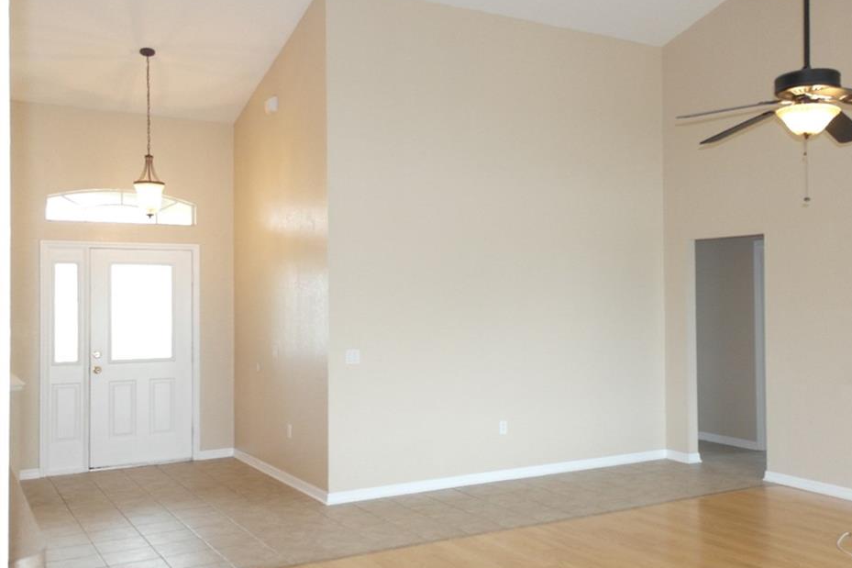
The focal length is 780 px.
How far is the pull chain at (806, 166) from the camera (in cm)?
358.0
